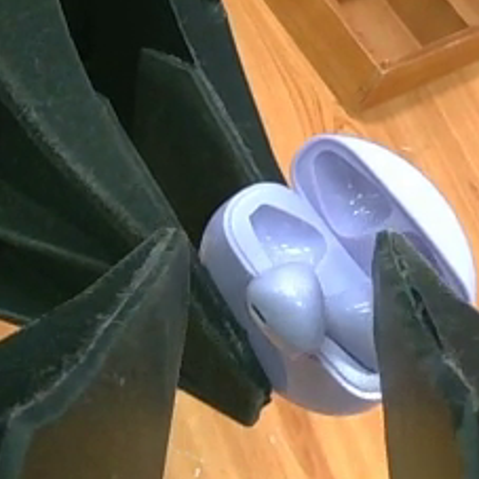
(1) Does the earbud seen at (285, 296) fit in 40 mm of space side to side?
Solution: yes
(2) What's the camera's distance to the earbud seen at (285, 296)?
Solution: 150 mm
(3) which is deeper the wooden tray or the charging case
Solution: the wooden tray
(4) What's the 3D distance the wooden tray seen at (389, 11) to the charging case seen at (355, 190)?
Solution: 436 mm
